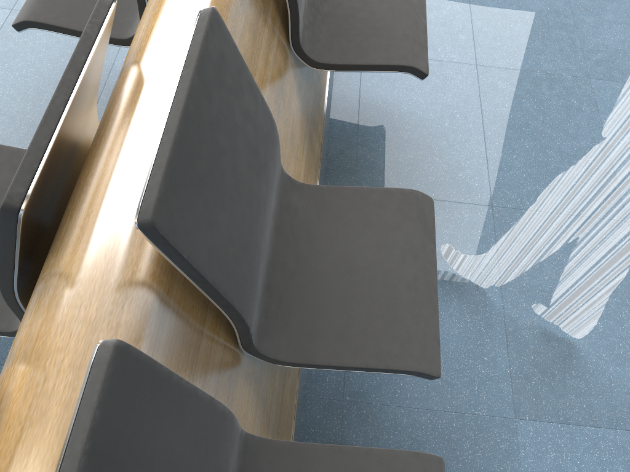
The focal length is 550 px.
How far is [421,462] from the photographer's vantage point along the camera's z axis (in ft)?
3.53

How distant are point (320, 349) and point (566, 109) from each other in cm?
164

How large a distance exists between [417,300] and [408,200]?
0.93 ft

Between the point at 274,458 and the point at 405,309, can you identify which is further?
the point at 405,309

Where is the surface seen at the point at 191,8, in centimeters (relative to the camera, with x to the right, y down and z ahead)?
(-26, -48, 116)

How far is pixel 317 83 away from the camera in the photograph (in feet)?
6.42

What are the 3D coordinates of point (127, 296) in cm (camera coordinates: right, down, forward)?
(-28, 9, 82)

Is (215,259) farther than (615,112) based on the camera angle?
No

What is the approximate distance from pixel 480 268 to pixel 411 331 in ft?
1.88

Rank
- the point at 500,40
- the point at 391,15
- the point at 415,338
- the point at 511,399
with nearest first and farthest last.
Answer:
the point at 415,338 → the point at 511,399 → the point at 391,15 → the point at 500,40

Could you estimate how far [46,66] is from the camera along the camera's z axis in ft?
6.98

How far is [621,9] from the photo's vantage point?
2.62 metres

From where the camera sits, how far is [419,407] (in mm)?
1541

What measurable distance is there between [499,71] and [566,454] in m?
1.54

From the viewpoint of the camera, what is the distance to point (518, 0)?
259 centimetres

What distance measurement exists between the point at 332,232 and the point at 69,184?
24.1 inches

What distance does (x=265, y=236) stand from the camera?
1.17 m

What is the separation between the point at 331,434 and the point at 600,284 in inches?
32.6

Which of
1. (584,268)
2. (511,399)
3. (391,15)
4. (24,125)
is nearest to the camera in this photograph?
(584,268)

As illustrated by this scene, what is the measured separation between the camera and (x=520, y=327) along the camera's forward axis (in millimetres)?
1697

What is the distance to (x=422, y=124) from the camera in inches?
83.4

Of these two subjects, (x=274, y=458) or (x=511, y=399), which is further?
(x=511, y=399)

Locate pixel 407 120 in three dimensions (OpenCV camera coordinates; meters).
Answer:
(0.36, -0.45, 2.13)
